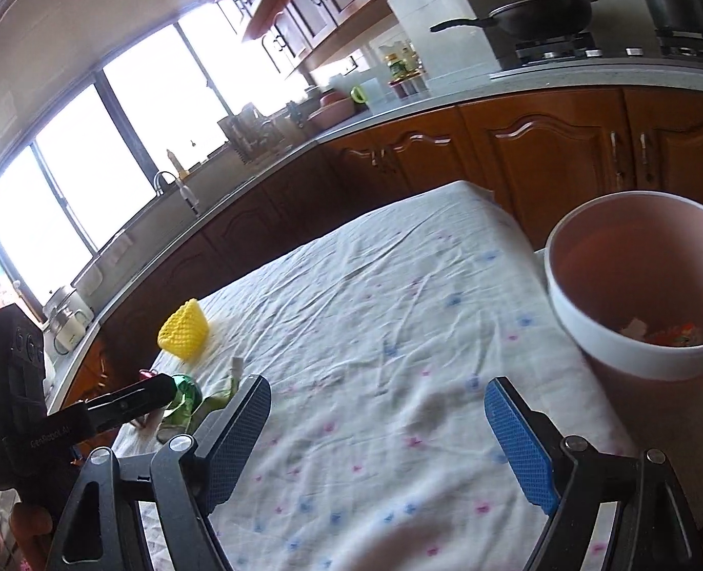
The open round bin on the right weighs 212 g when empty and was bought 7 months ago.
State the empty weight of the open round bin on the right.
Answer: 212 g
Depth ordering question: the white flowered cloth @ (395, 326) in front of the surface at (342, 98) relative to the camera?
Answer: yes
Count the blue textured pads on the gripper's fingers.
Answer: There are two blue textured pads, one on each finger.
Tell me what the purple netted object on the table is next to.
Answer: The netted object on the table is yellow, not purple, and it sits near some green crumpled items at the table's left edge.
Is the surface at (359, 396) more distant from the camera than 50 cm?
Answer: no
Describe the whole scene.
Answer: This is a kitchen seen at a tilt, with a cloth-covered table in the middle and a few small items at its left edge. Wooden cabinets and a long counter run behind it, with bright windows on the left and a stove holding a dark pan at the upper right. A round open bin stands to the right of the table, and black gripper fingers reach in from the bottom.
